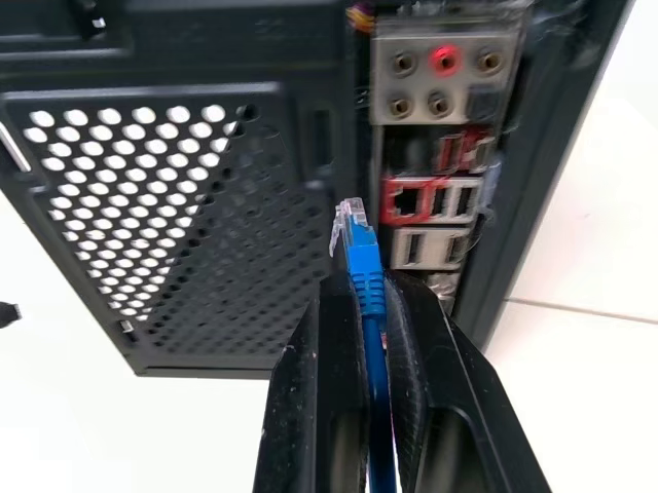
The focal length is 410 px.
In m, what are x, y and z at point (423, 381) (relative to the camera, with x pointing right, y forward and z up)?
(0.015, 0.061, -0.020)

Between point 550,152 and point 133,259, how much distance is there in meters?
0.16

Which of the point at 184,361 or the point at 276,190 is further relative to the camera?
the point at 184,361

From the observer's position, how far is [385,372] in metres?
0.08

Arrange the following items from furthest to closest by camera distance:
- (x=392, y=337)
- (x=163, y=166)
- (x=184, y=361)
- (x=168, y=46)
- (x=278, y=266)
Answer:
1. (x=184, y=361)
2. (x=278, y=266)
3. (x=163, y=166)
4. (x=168, y=46)
5. (x=392, y=337)

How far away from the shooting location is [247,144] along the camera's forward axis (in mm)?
128

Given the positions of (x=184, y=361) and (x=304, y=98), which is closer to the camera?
(x=304, y=98)

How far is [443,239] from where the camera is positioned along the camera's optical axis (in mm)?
154

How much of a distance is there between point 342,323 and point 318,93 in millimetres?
75

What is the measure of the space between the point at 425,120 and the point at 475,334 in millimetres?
116

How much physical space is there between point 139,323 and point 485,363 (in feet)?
0.57

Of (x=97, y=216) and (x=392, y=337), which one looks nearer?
(x=392, y=337)

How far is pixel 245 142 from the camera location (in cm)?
12.8

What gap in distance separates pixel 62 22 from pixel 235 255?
0.299 feet

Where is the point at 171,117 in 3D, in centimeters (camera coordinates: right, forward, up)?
(-4.6, 12.2, 3.9)

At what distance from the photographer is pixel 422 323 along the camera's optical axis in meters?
0.07

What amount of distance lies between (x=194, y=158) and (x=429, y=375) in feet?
0.34

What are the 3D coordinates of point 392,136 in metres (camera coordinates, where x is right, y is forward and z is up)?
(0.022, 0.127, 0.035)

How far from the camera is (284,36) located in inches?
4.18

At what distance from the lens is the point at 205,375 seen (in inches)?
8.87

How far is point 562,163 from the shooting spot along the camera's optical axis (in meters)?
0.13

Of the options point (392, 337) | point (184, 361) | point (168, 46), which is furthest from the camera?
point (184, 361)

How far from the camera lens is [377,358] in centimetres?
8.1
